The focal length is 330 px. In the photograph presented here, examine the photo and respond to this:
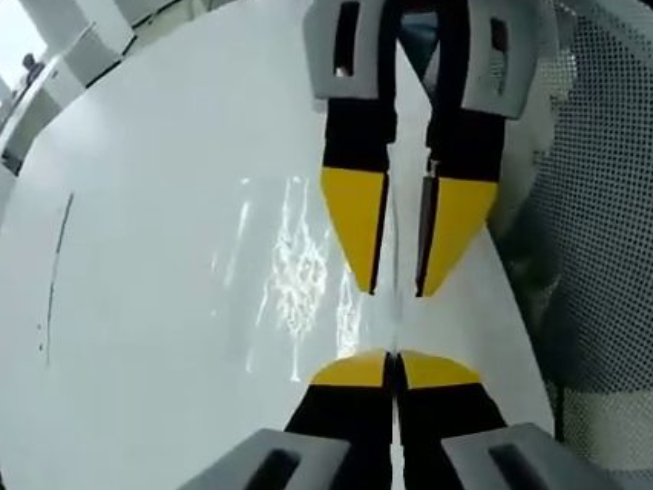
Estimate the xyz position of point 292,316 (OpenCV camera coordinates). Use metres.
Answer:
(-0.027, 0.053, 0.239)

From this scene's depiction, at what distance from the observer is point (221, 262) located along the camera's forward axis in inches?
10.96

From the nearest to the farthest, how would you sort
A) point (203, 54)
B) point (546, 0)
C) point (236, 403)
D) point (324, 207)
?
point (546, 0)
point (236, 403)
point (324, 207)
point (203, 54)

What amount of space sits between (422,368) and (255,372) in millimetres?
173

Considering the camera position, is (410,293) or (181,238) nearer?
(410,293)

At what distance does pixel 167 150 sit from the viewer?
1.239 ft

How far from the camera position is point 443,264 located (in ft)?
0.360

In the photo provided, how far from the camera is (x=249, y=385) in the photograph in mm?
228

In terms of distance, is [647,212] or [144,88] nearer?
[647,212]

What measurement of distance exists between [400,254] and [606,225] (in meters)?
0.147

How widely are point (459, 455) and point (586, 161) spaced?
0.668 ft

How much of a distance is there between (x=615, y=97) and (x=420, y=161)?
164mm

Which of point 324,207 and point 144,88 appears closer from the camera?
point 324,207

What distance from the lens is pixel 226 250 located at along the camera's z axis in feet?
0.924

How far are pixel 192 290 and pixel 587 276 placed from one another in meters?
0.316

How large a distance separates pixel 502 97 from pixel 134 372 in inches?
14.09

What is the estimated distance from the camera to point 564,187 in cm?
17.9

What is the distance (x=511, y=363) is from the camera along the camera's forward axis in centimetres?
17.6

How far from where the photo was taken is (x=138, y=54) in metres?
0.638

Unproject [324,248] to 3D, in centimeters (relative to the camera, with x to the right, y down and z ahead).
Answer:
(-0.2, 0.3, 25.2)

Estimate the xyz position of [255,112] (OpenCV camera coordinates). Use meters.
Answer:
(-0.087, -0.149, 0.348)

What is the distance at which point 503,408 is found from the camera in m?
0.168

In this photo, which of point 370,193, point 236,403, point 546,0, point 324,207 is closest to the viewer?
point 370,193
